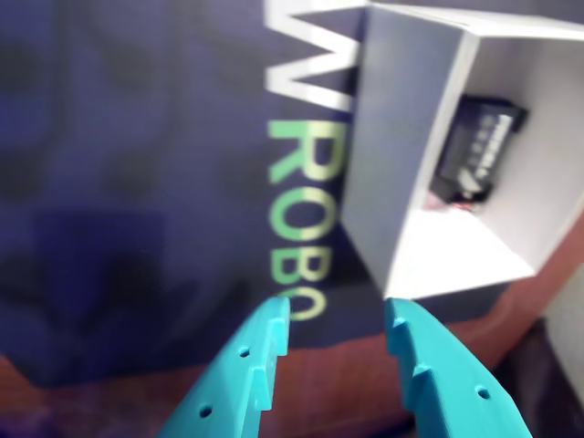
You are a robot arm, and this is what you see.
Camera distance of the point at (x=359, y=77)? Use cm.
16.7
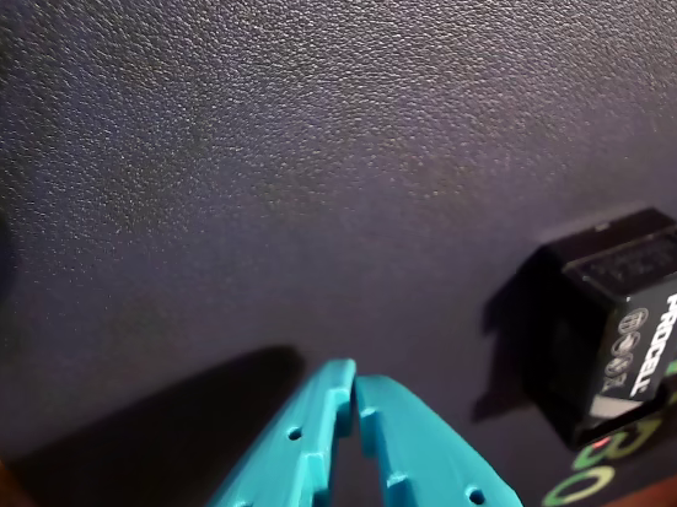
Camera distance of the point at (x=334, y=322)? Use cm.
13.5
